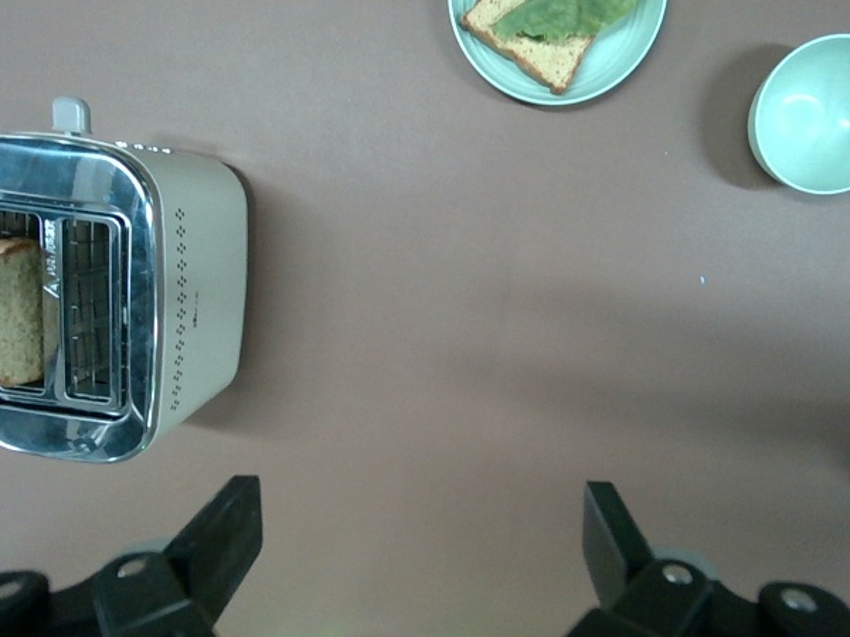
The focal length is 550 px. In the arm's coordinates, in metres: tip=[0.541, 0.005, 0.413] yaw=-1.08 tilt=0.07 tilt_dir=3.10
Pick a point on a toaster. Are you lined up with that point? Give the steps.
Toaster: pixel (139, 227)
Going straight down, the gripper lands at: (462, 303)
Error right in the image ≈ -0.228 m
Error up in the image ≈ 0.085 m
Image right, in the arm's axes = (cos(yaw), sin(yaw)) = (cos(-1.08), sin(-1.08)) = (0.471, -0.882)
Image up, in the arm's axes = (-sin(yaw), cos(yaw)) = (0.882, 0.471)
Move = error right * image right + error up * image up = -0.228 * (0.471, -0.882) + 0.085 * (0.882, 0.471) = (-0.032, 0.241) m
Target = tip + move = (0.541, 0.005) + (-0.032, 0.241) = (0.509, 0.246) m
Length of the move = sqrt((-0.032)^2 + 0.241^2) = 0.243 m
Lined up (within 0.02 m)? 0.243 >= 0.02, so no
